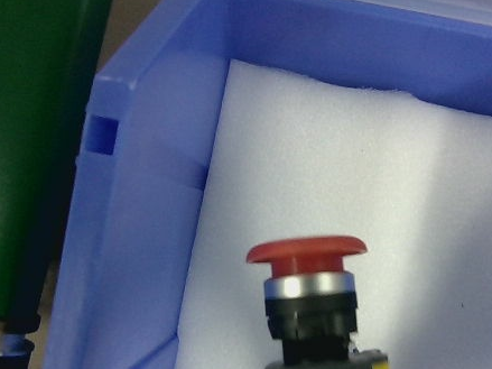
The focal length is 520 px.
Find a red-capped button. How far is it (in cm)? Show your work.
Location: (318, 254)
Edges: (248, 261), (365, 250)
Size in pixels = sqrt((365 - 248)^2 + (261 - 250)^2) = 118 px
Physical size ≈ 3.8 cm
Distance = focal length * physical size / size in pixels = 520 * 3.8 / 118 = 16.7 cm
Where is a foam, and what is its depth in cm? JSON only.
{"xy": [449, 193], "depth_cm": 23.8}
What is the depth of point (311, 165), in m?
0.240
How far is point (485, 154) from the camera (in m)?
0.237
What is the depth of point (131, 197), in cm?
15.9
